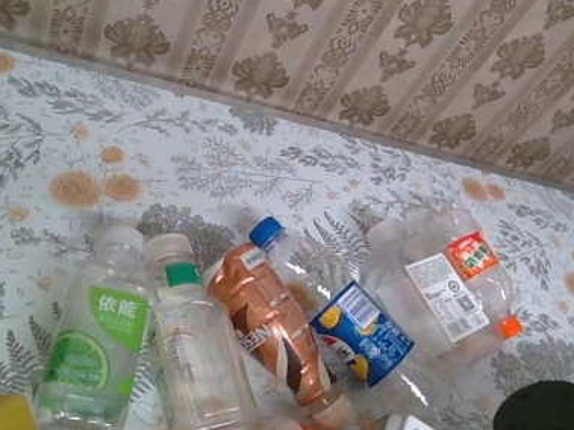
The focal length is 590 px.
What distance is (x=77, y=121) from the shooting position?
57.0cm

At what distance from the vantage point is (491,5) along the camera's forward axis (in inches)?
24.90

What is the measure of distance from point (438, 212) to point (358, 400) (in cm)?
23.2

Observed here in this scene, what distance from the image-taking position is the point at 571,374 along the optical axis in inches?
25.54

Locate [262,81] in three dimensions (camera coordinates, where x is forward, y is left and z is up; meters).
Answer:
(0.695, 0.028, 0.158)

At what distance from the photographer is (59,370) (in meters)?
0.383

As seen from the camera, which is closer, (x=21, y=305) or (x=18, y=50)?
(x=21, y=305)

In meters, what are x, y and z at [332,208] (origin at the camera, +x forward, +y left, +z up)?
(0.644, -0.050, 0.008)

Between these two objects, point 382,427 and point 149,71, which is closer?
point 382,427

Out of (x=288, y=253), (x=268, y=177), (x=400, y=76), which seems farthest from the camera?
(x=400, y=76)

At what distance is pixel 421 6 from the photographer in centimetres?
62.8

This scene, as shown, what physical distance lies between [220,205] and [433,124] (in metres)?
0.346

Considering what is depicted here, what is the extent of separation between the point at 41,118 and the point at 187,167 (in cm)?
14.0

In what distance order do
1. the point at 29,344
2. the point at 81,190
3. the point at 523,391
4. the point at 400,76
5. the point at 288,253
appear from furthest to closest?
the point at 400,76
the point at 288,253
the point at 81,190
the point at 29,344
the point at 523,391

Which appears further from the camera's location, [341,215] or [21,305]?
[341,215]

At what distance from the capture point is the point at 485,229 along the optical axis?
28.97 inches

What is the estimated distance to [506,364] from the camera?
2.026 feet

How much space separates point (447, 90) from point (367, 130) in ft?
0.380

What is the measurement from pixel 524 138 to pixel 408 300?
40.1 cm

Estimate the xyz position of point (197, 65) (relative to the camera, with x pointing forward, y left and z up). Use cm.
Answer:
(66.9, 10.0, 16.9)

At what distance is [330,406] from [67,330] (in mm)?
209

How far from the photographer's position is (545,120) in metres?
0.791

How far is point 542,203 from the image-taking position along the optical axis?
82.7cm
